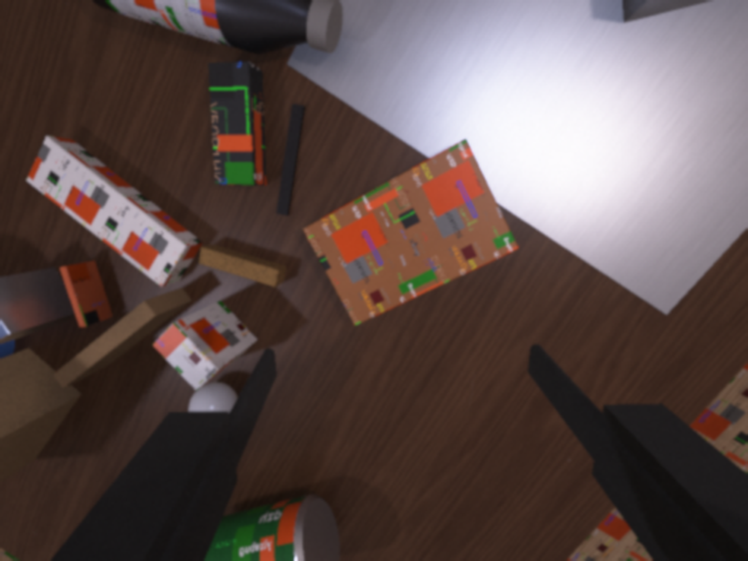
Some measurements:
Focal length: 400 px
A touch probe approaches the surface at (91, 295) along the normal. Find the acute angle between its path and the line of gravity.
approx. 90°
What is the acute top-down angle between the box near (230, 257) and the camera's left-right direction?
approx. 15°
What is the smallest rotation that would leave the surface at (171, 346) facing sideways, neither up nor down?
approx. 90°
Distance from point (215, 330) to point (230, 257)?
approx. 2 in
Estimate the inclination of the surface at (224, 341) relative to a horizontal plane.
approx. 90°
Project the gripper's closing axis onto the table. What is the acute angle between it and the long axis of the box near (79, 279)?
approx. 79°
